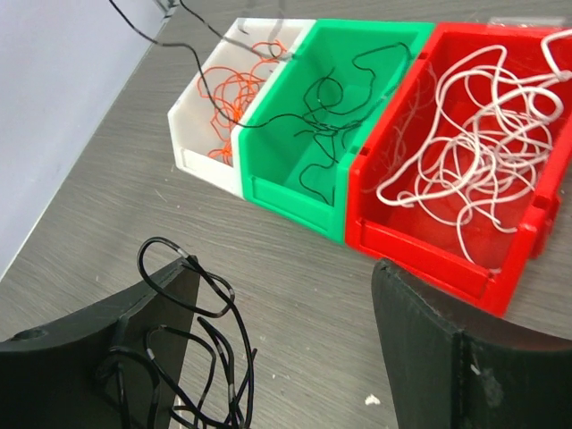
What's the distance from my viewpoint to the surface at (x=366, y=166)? 27.1 cm
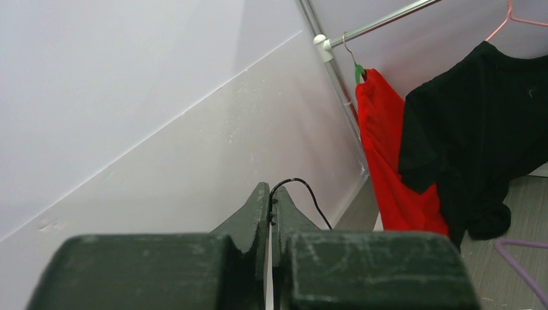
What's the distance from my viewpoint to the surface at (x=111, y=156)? 54.8 cm
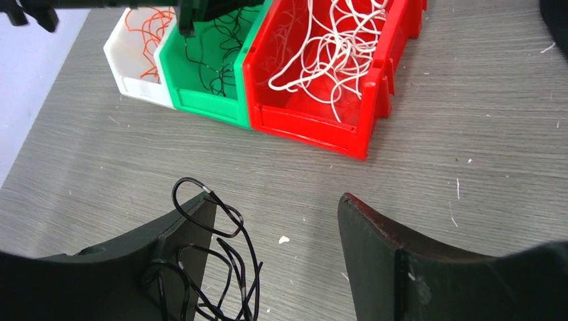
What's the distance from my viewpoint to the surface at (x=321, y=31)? 31.1 cm
